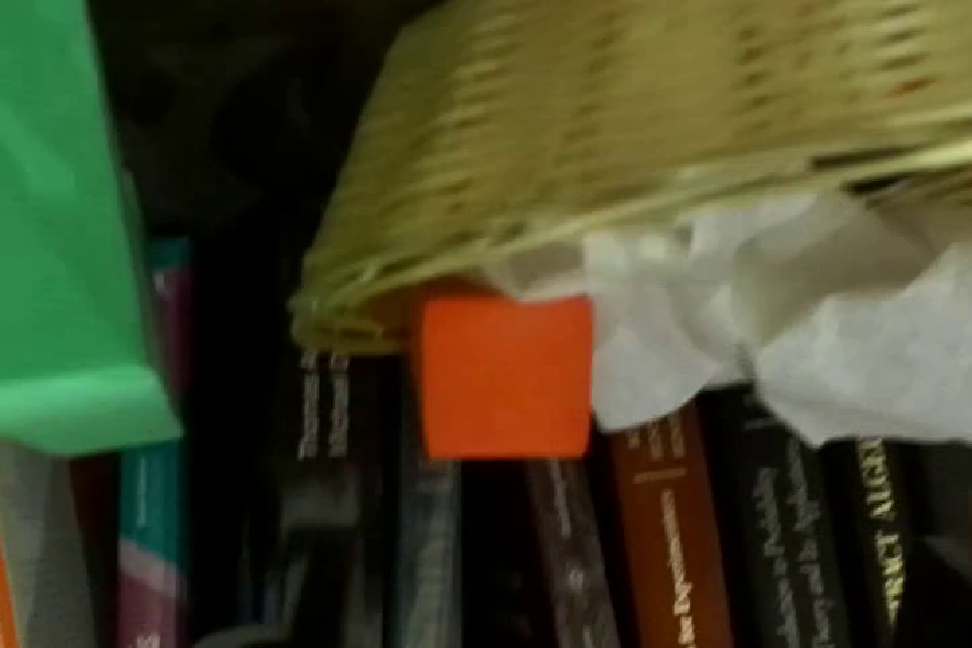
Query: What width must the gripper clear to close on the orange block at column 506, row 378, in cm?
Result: About 3.7 centimetres.
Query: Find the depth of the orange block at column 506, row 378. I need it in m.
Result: Depth: 0.206 metres.
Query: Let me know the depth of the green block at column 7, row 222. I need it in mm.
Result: About 155 millimetres.
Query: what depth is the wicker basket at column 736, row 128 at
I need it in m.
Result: It's about 0.147 metres away.
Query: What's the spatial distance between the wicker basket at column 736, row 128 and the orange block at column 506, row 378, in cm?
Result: About 7.4 centimetres apart.
